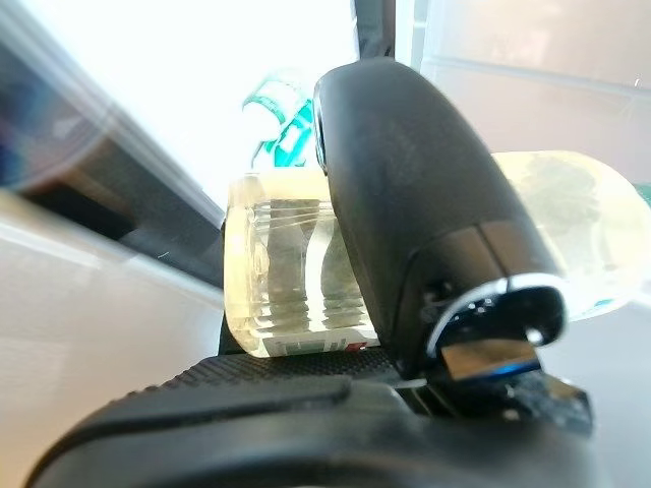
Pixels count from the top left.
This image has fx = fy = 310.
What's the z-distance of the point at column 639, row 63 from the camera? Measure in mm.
309mm
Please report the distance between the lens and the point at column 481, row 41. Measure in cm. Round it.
38cm
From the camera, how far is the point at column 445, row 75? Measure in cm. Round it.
45cm
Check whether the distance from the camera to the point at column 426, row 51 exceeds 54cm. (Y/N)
N
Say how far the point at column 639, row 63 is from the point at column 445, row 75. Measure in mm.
212mm
